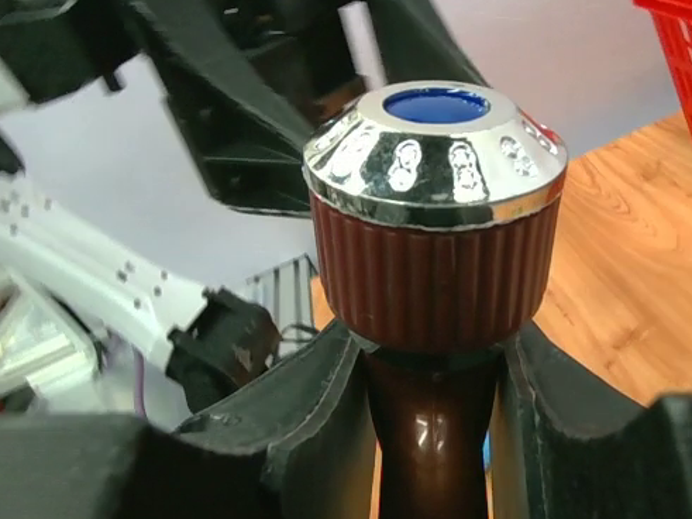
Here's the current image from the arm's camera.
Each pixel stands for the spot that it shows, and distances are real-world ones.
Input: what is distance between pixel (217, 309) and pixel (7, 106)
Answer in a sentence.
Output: I'd say 0.217 m.
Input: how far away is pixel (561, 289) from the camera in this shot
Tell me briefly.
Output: Roughly 0.573 m.
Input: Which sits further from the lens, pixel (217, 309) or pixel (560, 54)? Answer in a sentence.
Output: It's pixel (560, 54).
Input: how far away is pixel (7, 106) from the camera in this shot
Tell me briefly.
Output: Approximately 0.389 m.
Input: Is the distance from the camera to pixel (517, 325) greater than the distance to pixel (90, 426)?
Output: Yes.
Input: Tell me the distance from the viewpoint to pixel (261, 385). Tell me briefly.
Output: About 0.092 m.
